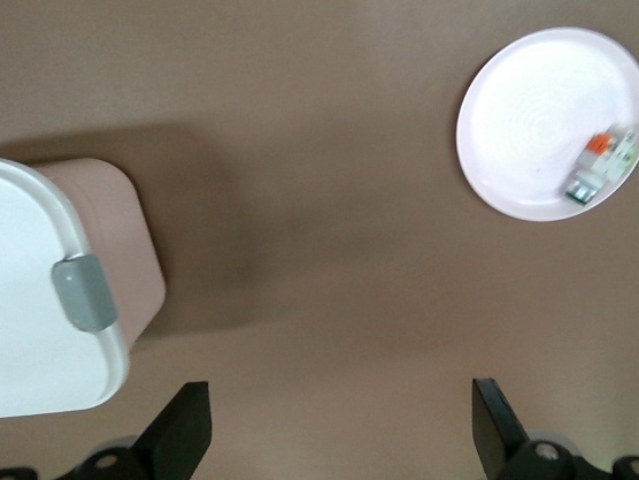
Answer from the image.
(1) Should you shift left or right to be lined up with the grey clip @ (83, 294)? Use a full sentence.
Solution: The side of the gripper that the grey clip @ (83, 294) is on is the left.
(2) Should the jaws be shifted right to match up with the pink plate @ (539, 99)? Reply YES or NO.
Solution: YES
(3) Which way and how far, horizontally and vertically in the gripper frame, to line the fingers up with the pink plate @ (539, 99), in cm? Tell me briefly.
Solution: The gripper should go 18.1 cm right and 15.2 cm up.
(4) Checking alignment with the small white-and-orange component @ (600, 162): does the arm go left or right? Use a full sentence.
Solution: Relative to my fingers, the small white-and-orange component @ (600, 162) is on my right.
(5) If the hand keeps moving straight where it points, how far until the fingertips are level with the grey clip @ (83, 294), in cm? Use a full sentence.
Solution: The forward distance from the fingertips along the approach axis to the grey clip @ (83, 294) is 19.6 cm.
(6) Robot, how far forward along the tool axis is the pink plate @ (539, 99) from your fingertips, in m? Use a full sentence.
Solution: Only counting the approach direction, the pink plate @ (539, 99) is forward of the fingertip plane by 0.292 m.
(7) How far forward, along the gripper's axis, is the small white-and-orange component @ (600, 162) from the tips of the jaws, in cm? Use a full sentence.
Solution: Ignoring sideways offset, the small white-and-orange component @ (600, 162) is ahead of the fingertips along the approach axis by 26.8 cm.
